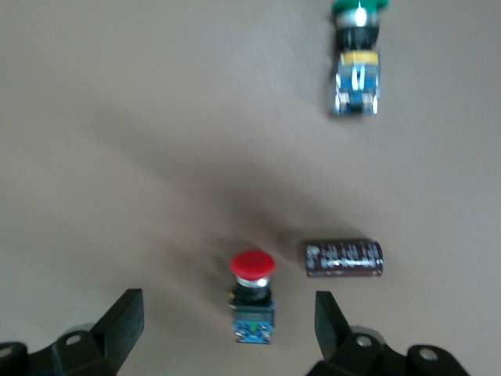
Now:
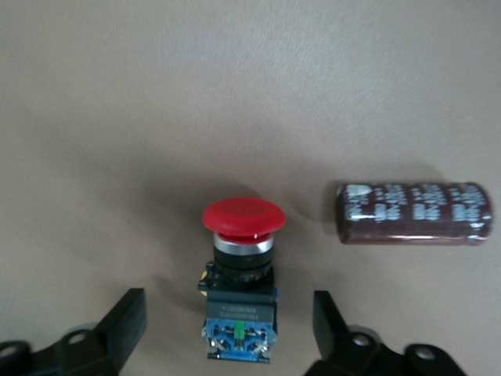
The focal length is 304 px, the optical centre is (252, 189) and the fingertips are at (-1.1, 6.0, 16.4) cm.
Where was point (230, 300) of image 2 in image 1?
[247, 310]
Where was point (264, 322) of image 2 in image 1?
[267, 321]
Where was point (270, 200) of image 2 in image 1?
[267, 251]
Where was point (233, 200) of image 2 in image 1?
[246, 254]
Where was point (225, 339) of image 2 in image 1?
[245, 331]
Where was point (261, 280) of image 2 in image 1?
[263, 298]
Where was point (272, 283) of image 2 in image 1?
[270, 300]
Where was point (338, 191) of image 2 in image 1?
[303, 248]
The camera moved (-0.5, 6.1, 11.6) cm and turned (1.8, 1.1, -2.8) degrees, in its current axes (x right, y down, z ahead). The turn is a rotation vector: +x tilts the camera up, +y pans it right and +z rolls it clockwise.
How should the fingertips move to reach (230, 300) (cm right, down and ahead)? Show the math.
Same point in image 1: (247, 310)
Lens distortion: small
Without the rotation = (247, 310) rotated by (-1.8, -1.1, 2.8) degrees = (235, 321)
Shift in y = 321 - 300 = 21 px
Pixels from centre = 321 - 189 = 132 px
Depth = (focal length · move down - pixels from centre · move ahead) / shift = (304 · 6.1 - 132 · 11.6) / 21 = (1854.4 - 1531.2) / 21 = 323.2 / 21 = 15.4 cm
Right of the camera = (x - centre x) · depth / focal length = (230 - 252) · 15.4 / 304 = -1.1 cm
Down from the camera = (y - centre y) · depth / focal length = (300 - 189) · 15.4 / 304 = 5.6 cm
From the fingertips = (right, down, depth) - fingertips = (-1.1, 5.6, 15.4) - (-1.1, 6.0, 16.4) = (0.0, -0.4, -1.0) cm
If I closed now, would that point be between the fingertips? yes
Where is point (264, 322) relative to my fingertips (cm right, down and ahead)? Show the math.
Same point in image 1: (267, 321)
Lens distortion: small, but there's too little parallax to triangulate reliably
Estimated depth ≈ 14.4 cm
Right of the camera = (x - centre x) · depth / focal length = (264 - 252) · 14.4 / 304 = 0.6 cm
Down from the camera = (y - centre y) · depth / focal length = (322 - 189) · 14.4 / 304 = 6.3 cm
From the fingertips = (right, down, depth) - fingertips = (0.6, 6.3, 14.4) - (-1.1, 6.0, 16.4) = (1.7, 0.3, -2.0) cm
If I closed now, would that point be between the fingertips? yes
